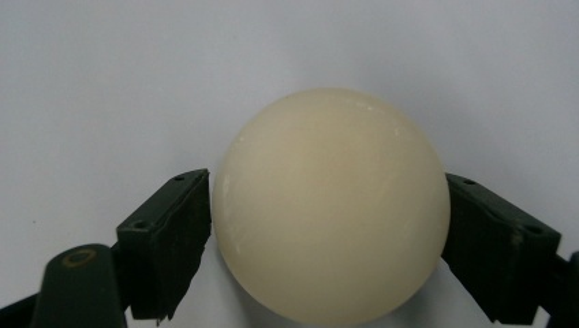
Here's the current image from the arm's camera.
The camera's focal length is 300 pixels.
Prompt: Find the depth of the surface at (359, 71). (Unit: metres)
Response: 0.120 m

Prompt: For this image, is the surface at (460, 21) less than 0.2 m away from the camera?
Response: Yes

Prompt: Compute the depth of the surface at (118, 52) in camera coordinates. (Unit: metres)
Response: 0.125 m

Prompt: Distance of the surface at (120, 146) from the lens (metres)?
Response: 0.117 m

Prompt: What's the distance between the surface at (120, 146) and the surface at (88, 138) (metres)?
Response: 0.014 m

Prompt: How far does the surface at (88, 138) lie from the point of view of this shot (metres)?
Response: 0.118 m

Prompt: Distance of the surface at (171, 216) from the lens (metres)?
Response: 0.067 m

